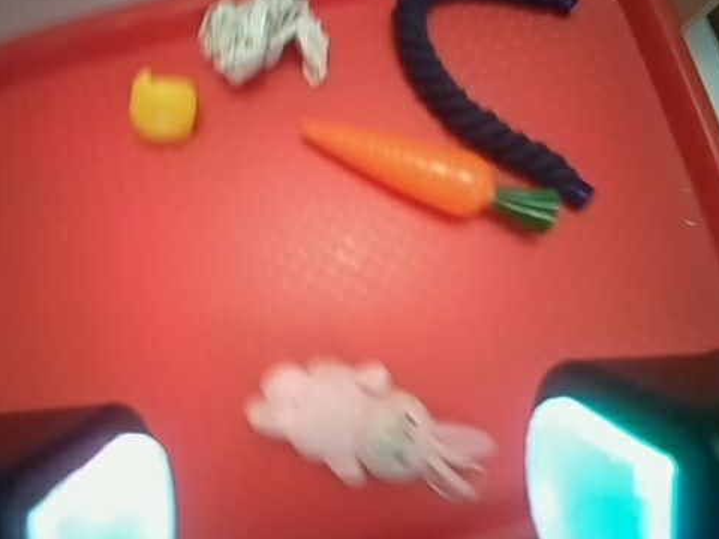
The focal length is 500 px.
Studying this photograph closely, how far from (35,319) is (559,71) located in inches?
11.84

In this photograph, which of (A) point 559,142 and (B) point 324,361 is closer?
(B) point 324,361

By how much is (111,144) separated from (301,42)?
11.1 cm

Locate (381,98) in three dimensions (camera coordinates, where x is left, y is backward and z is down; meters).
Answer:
(-0.011, -0.257, -0.090)

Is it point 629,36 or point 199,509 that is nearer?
point 199,509

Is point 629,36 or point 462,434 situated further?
point 629,36

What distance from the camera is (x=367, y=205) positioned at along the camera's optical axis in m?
0.248

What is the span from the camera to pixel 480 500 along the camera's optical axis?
0.227 meters

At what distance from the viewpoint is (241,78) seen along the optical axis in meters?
0.240

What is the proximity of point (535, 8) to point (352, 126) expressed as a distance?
127mm

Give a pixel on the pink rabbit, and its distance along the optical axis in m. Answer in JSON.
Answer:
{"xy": [361, 430], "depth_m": 0.204}

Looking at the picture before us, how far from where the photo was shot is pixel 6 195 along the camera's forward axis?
243 mm

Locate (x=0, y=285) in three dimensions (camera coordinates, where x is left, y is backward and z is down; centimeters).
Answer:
(17.9, -23.5, 0.8)

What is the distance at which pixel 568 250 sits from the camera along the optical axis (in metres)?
0.248

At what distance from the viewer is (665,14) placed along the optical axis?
10.17 inches

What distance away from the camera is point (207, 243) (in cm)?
24.2

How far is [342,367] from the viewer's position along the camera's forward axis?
0.212 meters

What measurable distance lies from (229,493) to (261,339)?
72mm
